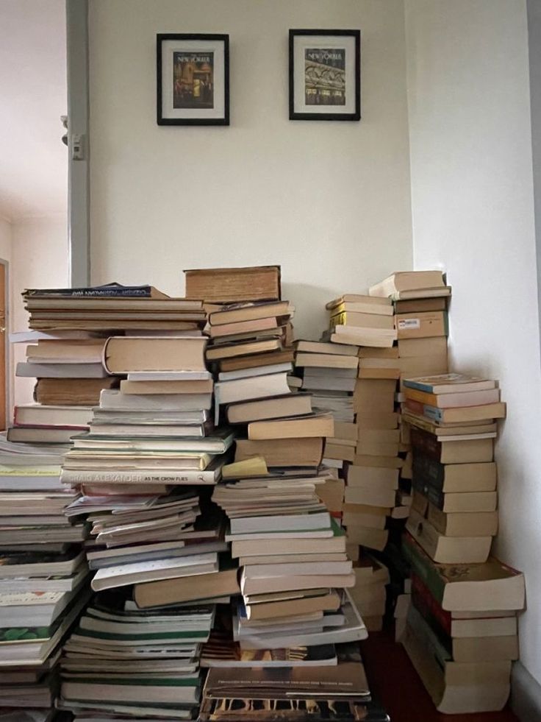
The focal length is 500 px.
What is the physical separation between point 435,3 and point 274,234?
78cm

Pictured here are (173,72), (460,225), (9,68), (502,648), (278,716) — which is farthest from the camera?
(9,68)

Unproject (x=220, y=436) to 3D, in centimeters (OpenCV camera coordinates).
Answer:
(-10, 15, 100)

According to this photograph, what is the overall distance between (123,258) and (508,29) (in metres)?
1.16

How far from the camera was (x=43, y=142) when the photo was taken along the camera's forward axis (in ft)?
10.6

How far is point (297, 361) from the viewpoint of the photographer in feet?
4.33

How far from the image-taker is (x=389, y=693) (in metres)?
1.08

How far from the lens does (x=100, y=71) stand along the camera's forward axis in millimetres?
1581

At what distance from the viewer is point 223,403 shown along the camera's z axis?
3.43ft

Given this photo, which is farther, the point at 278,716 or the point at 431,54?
the point at 431,54

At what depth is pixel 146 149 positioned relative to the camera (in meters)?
1.58

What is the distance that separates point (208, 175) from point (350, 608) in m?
1.28

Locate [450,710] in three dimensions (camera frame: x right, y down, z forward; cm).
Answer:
(37, 71, 101)

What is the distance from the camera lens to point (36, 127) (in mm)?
3008

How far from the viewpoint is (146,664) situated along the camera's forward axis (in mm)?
925

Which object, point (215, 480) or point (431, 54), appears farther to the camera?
point (431, 54)

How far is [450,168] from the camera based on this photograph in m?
1.31

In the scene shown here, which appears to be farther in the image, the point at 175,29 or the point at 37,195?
the point at 37,195

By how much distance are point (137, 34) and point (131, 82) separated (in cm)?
16

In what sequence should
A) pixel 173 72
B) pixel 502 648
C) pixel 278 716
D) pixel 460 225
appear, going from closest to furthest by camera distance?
pixel 278 716 < pixel 502 648 < pixel 460 225 < pixel 173 72

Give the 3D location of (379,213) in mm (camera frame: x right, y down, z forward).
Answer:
(351, -473, 1599)

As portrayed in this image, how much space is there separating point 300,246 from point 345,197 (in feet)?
0.71

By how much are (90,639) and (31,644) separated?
12 cm
